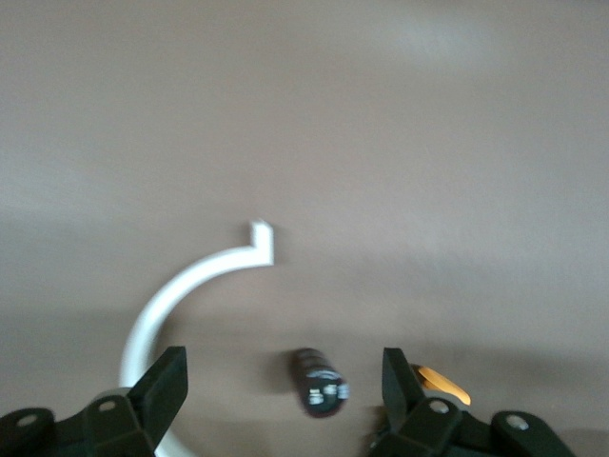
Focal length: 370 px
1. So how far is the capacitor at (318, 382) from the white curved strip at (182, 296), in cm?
9.7
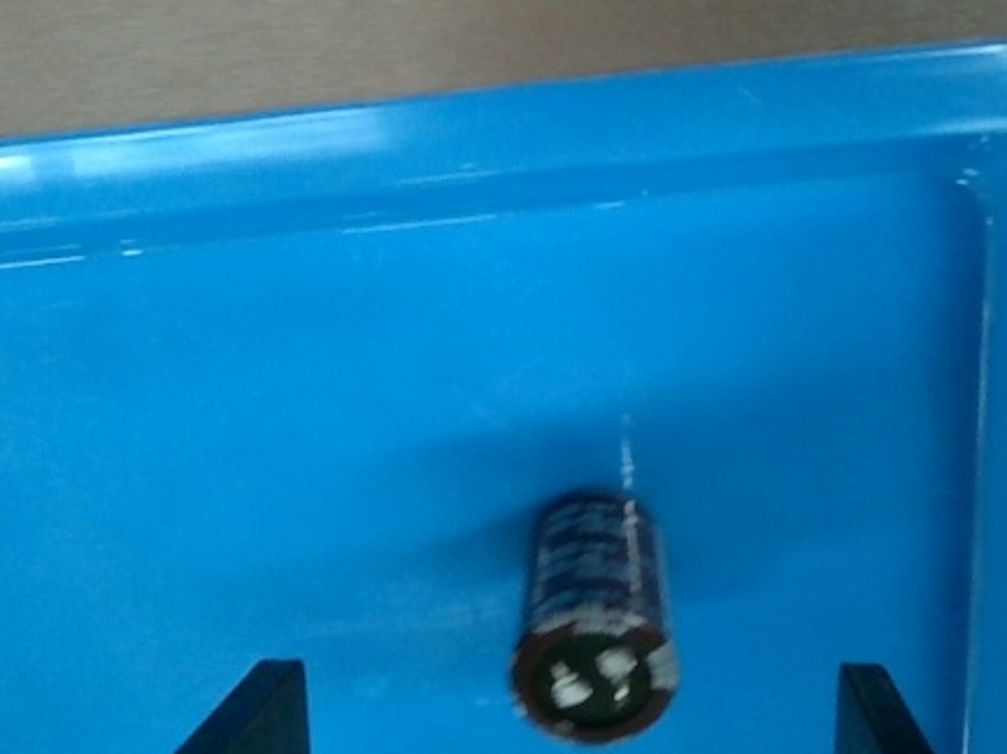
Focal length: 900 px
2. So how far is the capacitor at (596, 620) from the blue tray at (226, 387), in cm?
9.3
